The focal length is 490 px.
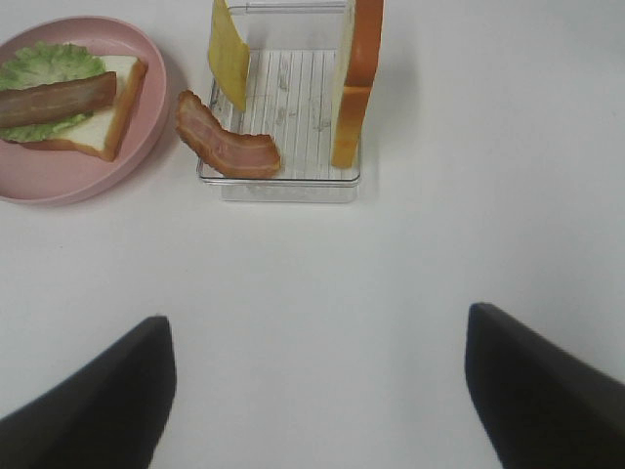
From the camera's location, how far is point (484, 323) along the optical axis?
0.352ft

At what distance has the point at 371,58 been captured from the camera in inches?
13.25

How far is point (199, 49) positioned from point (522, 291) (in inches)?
15.19

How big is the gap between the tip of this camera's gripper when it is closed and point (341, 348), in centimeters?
26.6

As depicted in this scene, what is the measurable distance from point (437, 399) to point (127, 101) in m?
0.38

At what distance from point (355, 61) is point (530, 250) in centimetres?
20.8

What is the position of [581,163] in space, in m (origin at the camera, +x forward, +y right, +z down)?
(0.427, 0.233, -0.046)

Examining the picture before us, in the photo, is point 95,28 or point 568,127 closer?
point 568,127

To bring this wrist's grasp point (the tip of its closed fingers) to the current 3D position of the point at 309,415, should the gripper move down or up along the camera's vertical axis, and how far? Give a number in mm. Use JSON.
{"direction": "down", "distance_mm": 114}

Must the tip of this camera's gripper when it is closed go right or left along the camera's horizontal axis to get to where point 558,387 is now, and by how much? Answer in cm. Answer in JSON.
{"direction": "right", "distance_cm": 4.0}

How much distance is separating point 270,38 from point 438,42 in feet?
0.56

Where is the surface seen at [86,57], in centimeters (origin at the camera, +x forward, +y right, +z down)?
(47.9, -21.9, -15.5)

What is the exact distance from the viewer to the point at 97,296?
1.334 feet

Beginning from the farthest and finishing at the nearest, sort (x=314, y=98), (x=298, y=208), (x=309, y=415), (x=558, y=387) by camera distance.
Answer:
(x=314, y=98)
(x=298, y=208)
(x=309, y=415)
(x=558, y=387)

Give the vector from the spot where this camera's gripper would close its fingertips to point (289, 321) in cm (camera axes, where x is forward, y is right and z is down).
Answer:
(26.7, -1.8, 5.2)

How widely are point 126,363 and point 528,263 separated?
0.37m

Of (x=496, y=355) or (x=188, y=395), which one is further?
(x=188, y=395)

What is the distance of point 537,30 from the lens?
0.49 metres

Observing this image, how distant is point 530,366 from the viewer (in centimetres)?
8.9

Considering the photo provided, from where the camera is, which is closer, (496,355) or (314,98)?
(496,355)

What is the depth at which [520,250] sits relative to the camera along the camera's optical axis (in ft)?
1.31

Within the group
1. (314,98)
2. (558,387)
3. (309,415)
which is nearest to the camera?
(558,387)

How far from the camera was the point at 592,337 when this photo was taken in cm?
36.8

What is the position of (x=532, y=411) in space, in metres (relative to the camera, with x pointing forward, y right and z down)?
(0.090, 0.040, 0.035)

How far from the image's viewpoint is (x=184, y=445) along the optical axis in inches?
14.07

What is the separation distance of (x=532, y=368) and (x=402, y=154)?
366mm

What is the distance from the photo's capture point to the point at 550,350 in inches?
3.65
